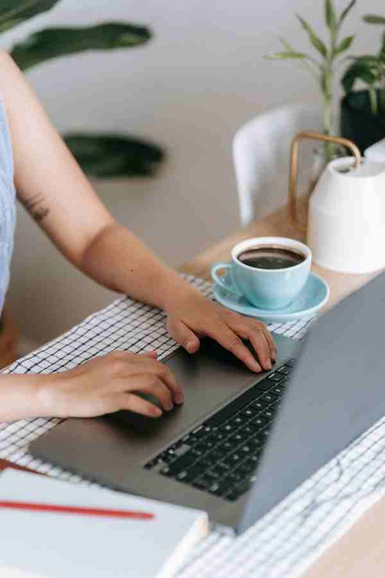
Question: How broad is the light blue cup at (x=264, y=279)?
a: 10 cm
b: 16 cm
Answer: a: 10 cm

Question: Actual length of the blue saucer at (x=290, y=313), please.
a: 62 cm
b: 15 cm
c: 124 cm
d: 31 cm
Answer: b: 15 cm

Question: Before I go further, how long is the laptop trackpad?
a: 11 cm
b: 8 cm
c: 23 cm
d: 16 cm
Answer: d: 16 cm

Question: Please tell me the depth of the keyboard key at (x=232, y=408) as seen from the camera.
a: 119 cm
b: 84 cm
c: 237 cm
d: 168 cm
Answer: d: 168 cm

